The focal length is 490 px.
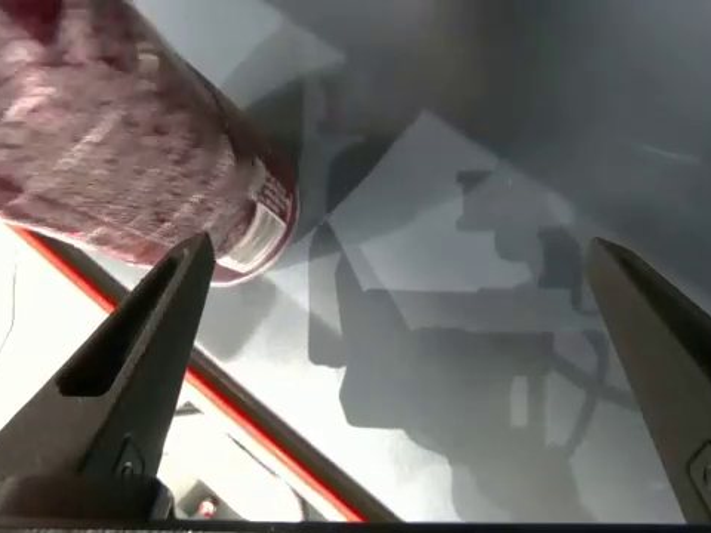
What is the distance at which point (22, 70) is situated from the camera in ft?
0.27

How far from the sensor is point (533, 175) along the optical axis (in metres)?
0.21

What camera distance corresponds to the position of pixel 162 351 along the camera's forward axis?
9.1 cm

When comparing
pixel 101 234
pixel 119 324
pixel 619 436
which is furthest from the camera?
pixel 619 436

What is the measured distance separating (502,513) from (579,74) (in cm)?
19.2

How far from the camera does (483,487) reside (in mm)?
191

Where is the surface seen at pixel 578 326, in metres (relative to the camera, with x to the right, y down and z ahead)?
(0.093, 0.025, 0.199)

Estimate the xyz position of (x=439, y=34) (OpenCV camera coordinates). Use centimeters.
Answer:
(3.9, -10.9, 22.5)

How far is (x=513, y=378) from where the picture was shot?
0.20 metres

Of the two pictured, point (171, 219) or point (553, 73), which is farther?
point (553, 73)

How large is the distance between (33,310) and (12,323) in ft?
0.04

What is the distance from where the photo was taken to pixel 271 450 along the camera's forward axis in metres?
0.20

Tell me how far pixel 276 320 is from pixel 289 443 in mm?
51

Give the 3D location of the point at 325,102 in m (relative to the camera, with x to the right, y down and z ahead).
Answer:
(-0.014, -0.076, 0.224)

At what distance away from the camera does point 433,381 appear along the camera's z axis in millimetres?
200

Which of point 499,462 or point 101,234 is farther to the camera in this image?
point 499,462

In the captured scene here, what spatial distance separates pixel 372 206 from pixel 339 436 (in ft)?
0.32

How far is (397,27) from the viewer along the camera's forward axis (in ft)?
0.75

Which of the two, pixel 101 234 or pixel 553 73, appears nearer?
pixel 101 234

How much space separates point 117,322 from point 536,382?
0.536 ft

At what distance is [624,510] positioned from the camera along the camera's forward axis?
18.6cm

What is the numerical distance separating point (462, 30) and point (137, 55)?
17.1 centimetres

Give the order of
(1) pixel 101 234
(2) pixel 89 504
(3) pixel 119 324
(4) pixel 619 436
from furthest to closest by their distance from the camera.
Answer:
(4) pixel 619 436 → (1) pixel 101 234 → (3) pixel 119 324 → (2) pixel 89 504
